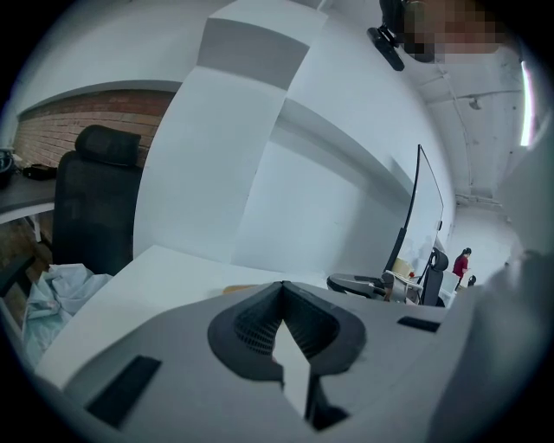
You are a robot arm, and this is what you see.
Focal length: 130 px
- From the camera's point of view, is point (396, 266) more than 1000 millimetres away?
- no
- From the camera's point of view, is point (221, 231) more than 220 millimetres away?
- yes
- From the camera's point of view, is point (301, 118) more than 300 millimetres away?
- yes
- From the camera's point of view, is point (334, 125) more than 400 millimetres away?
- yes
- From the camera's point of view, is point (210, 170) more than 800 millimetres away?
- no
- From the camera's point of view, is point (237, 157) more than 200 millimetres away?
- yes
